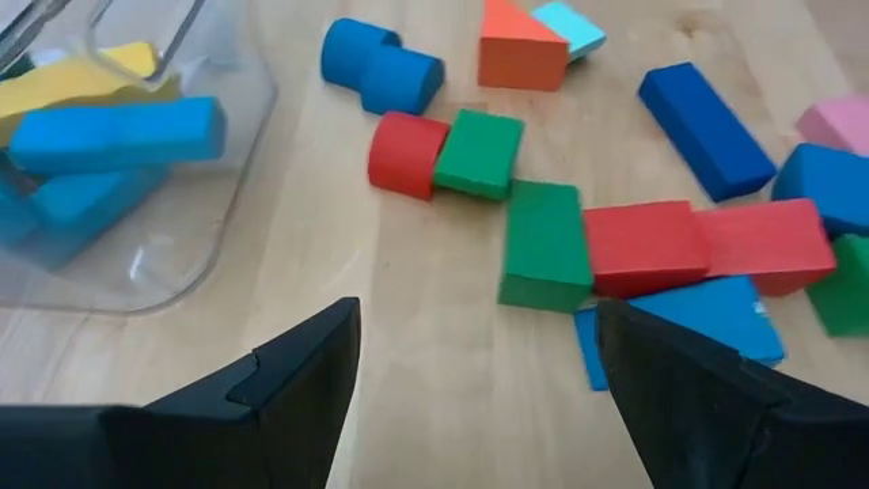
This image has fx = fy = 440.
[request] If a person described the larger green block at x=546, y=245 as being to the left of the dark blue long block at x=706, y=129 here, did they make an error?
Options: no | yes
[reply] no
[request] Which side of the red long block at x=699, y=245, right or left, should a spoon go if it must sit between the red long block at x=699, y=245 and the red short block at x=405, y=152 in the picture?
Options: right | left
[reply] left
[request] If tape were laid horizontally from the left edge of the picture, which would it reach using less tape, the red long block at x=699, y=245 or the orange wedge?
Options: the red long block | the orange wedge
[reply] the orange wedge
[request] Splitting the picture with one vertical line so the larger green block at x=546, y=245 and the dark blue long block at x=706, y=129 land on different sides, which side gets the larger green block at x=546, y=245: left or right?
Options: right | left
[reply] left
